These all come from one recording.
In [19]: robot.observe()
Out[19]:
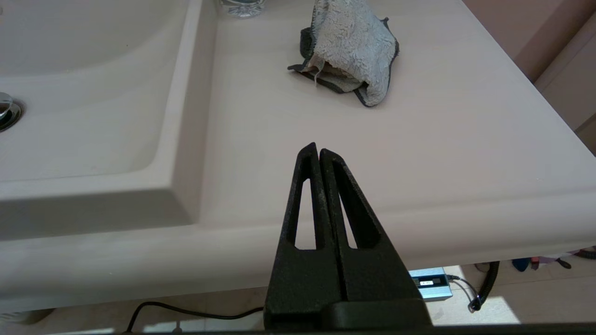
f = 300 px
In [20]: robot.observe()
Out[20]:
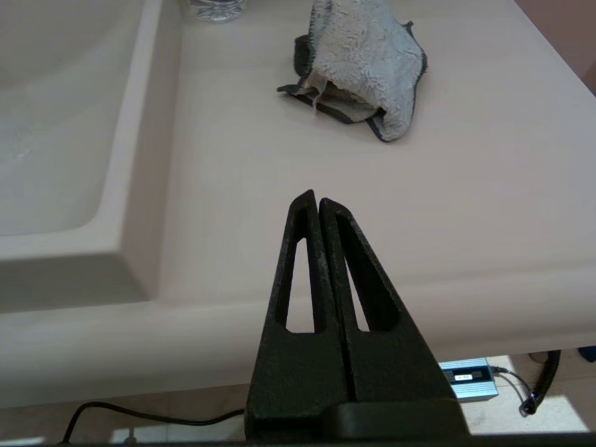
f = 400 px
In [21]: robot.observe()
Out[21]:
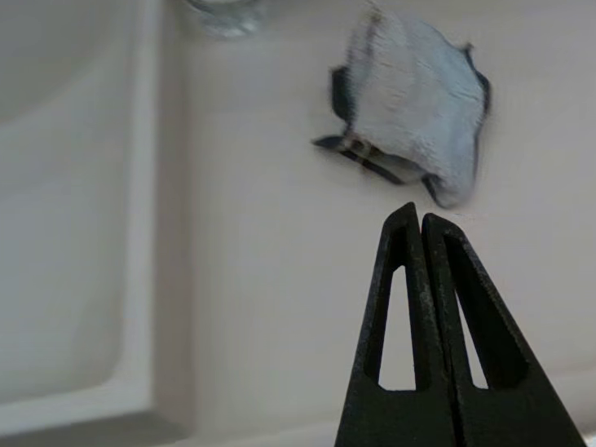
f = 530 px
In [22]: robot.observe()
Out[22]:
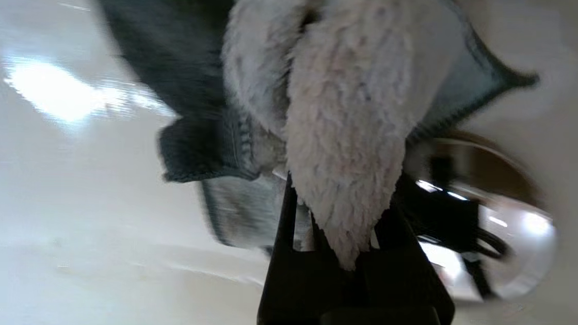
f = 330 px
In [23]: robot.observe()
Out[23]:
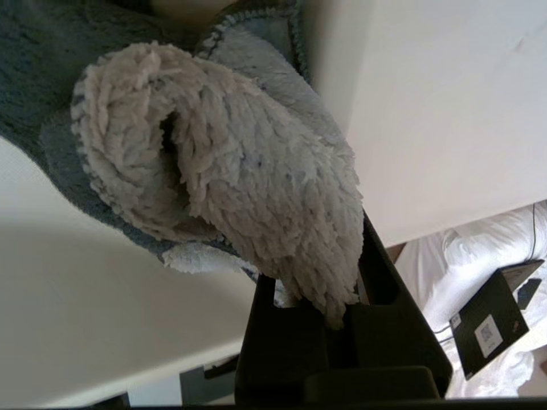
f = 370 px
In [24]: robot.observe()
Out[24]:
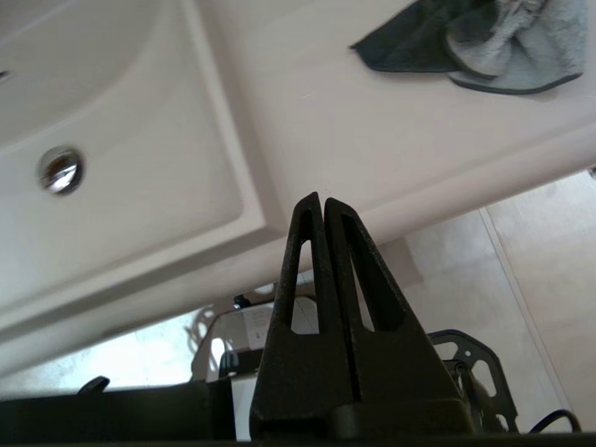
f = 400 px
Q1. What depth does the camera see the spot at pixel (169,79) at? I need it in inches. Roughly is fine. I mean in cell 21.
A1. 15 inches or so.

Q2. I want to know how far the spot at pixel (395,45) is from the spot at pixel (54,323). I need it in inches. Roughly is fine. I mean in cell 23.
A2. 9 inches

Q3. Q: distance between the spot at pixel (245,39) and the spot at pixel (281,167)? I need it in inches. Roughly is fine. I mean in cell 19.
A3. That's roughly 8 inches.

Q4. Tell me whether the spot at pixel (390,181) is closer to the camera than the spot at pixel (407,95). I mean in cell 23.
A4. No

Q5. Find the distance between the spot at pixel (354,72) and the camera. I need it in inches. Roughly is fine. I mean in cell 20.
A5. Depth: 11 inches.

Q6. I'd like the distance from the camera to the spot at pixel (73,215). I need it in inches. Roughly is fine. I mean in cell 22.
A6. About 7 inches.

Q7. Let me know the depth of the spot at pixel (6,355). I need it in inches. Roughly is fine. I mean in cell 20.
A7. The depth is 9 inches.

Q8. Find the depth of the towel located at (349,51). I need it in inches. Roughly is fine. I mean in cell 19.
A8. Depth: 11 inches.

